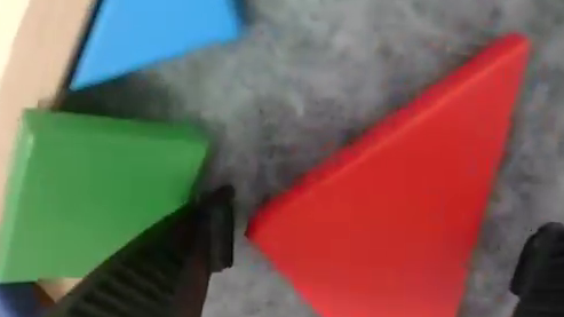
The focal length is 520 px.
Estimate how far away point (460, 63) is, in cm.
10.7
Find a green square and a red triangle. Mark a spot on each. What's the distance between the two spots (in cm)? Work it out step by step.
Green square: at (93, 179), depth ≈ 10.1 cm
Red triangle: at (373, 236), depth ≈ 11.6 cm
Offset across the image ≈ 6.0 cm
Depth offset = 11.6 - 10.1 = 1.5 cm
Distance = sqrt(offset across the image^2 + depth offset^2) = sqrt(6.0^2 + 1.5^2) = 6.2 cm
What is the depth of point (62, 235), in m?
0.106
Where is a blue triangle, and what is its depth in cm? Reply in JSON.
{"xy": [167, 6], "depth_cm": 9.5}
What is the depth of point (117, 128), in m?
0.101
